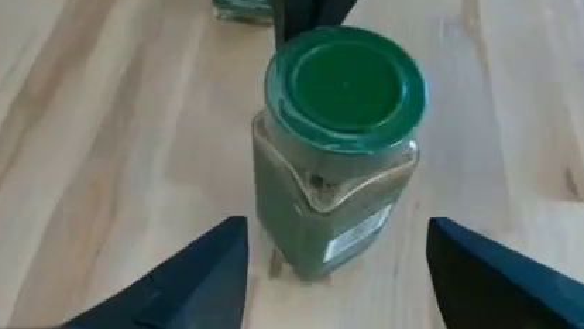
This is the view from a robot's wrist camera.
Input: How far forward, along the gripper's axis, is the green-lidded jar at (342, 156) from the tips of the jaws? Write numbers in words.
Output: one centimetre
